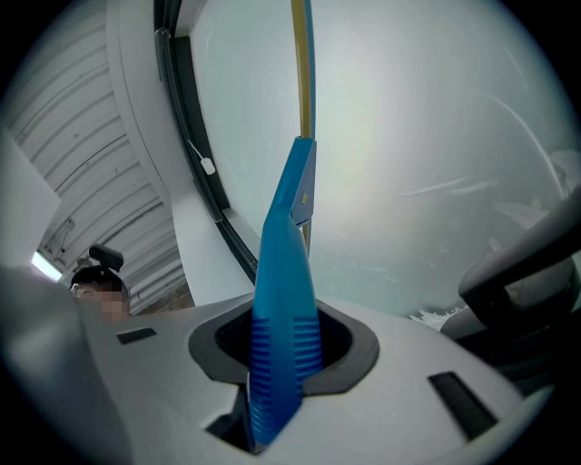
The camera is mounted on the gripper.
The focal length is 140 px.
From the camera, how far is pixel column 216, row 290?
Estimated at 49.3 centimeters.
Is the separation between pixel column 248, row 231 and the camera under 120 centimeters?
Yes.
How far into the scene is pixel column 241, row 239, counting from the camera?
The camera is 57.6 centimeters from pixel column 241, row 239.
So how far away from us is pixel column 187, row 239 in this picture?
Around 65.8 centimeters.
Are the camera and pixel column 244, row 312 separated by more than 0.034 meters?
Yes.
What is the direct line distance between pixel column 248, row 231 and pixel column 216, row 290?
Looks like 28.1 centimeters.
